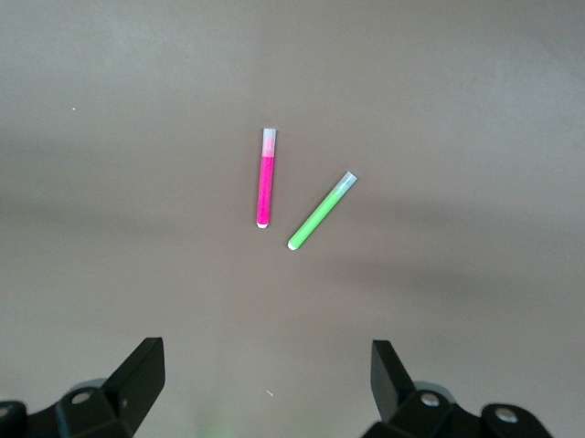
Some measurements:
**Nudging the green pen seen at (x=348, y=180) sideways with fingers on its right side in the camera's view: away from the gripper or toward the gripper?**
toward the gripper

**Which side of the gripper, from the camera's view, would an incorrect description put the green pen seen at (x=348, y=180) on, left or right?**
left

